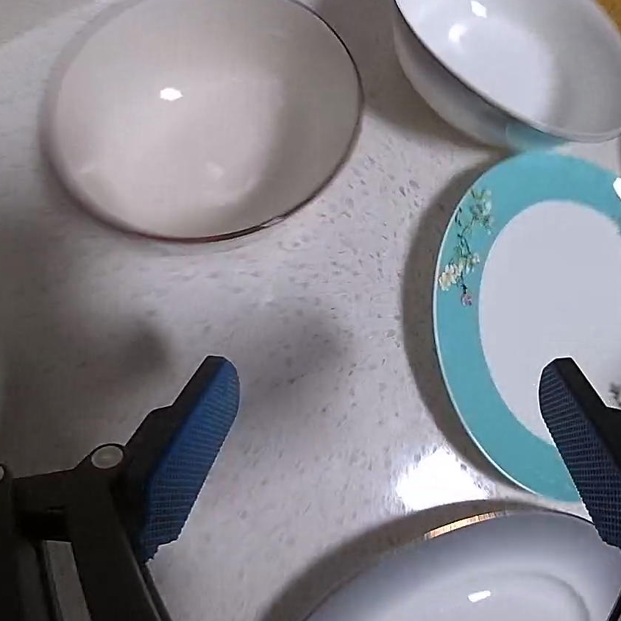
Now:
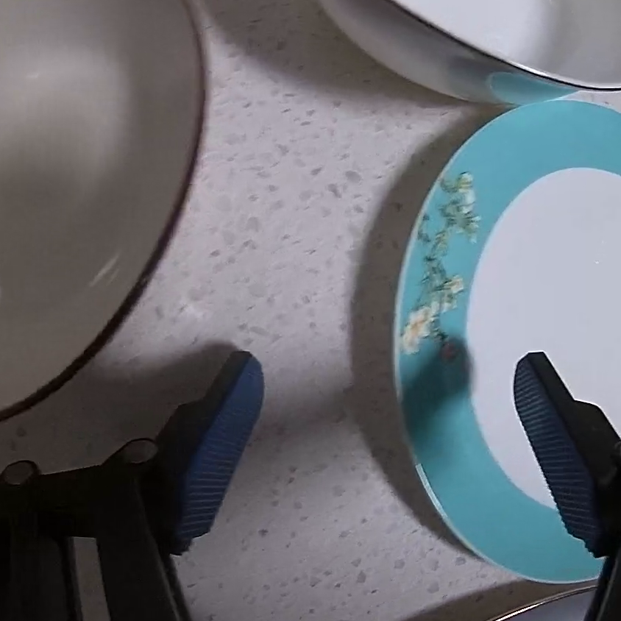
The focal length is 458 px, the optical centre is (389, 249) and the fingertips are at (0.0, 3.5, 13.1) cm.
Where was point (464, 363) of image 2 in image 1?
[477, 308]
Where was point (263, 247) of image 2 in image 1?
[353, 217]
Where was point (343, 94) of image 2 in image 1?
[412, 132]
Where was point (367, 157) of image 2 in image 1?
[424, 173]
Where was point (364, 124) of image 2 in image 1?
[423, 153]
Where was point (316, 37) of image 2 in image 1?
[398, 90]
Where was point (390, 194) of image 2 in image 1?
[437, 199]
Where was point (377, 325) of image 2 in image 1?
[422, 280]
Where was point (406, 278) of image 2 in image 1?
[444, 246]
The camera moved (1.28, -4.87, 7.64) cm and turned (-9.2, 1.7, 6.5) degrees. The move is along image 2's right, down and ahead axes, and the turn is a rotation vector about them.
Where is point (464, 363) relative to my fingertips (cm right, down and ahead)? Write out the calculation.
Match in image 1: (477, 308)
Lens distortion: small
Corrected for the turn = (477, 308) rotated by (9.2, -1.7, -6.5) degrees = (464, 225)
Parallax in y = 225 − 363 = -138 px
Pixels from centre = 225 − 249 = -24 px
Depth = (focal length × move down − pixels from centre × move ahead) / parallax = (458 × (-4.87) − (-24) × 7.64) / (-138) = (-2230.46 − (-183.36)) / (-138) = -2047.1 / (-138) = 14.8 cm
Right of the camera = (x − centre x) × depth / focal length = (464 − 389) × 14.8 / 458 = 2.4 cm
Down from the camera = (y − centre y) × depth / focal length = (363 − 249) × 14.8 / 458 = 3.7 cm
From the fingertips = (right, down, depth) − fingertips = (2.4, 3.7, 14.8) − (0.0, 3.5, 13.1) = (2.4, 0.2, 1.7) cm
Would closing now pinch that exact spot? no
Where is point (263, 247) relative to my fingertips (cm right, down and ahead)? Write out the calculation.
Match in image 1: (353, 217)
Lens distortion: small
Corrected for the turn = (353, 217) rotated by (9.2, -1.7, -6.5) degrees = (331, 147)
Parallax in y = 147 − 247 = -100 px
Pixels from centre = 147 − 249 = -102 px
Depth = (focal length × move down − pixels from centre × move ahead) / parallax = (458 × (-4.87) − (-102) × 7.64) / (-100) = (-2230.46 − (-779.28)) / (-100) = -1451.18 / (-100) = 14.5 cm
Right of the camera = (x − centre x) × depth / focal length = (263 − 389) × 14.5 / 458 = -4.0 cm
Down from the camera = (y − centre y) × depth / focal length = (247 − 249) × 14.5 / 458 = -0.1 cm
From the fingertips = (right, down, depth) − fingertips = (-4.0, -0.1, 14.5) − (0.0, 3.5, 13.1) = (-4.0, -3.6, 1.4) cm
Would closing now pinch that exact spot? no
